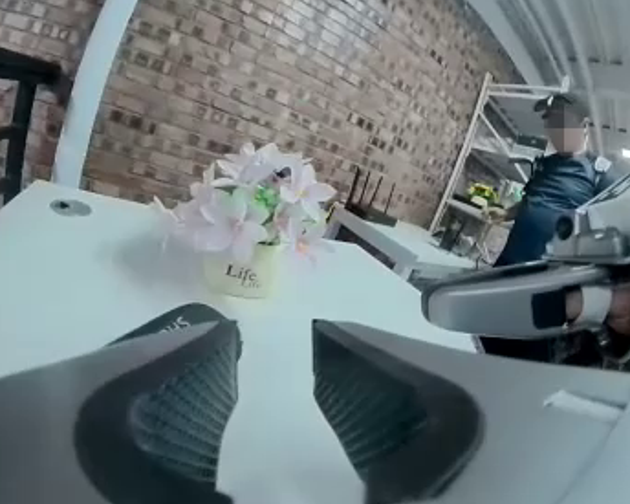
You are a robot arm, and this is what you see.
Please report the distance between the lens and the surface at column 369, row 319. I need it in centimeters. 44.9
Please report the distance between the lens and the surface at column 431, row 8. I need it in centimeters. 118.0
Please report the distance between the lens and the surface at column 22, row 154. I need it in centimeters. 55.8
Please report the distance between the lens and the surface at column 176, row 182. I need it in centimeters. 102.4
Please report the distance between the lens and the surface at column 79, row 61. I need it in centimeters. 61.1
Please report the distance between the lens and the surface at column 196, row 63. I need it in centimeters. 82.7
